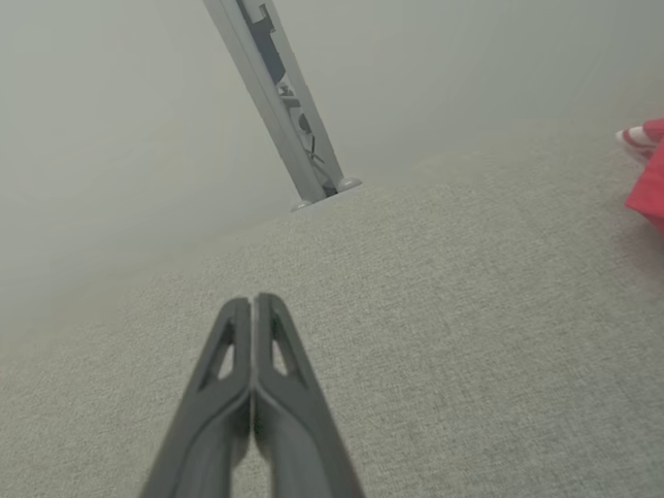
Work out whether point x=402, y=17 or point x=84, y=435 is the more distant one.
Point x=402, y=17
So how far away from us is point x=174, y=7 in this picture?
60.0 cm
Please identify which of point x=566, y=385 and point x=444, y=155 is nearest the camera.
Point x=566, y=385
depth of point x=475, y=110
70.5 cm
how far away is point x=325, y=58 from the camera in this shot
65.7 cm
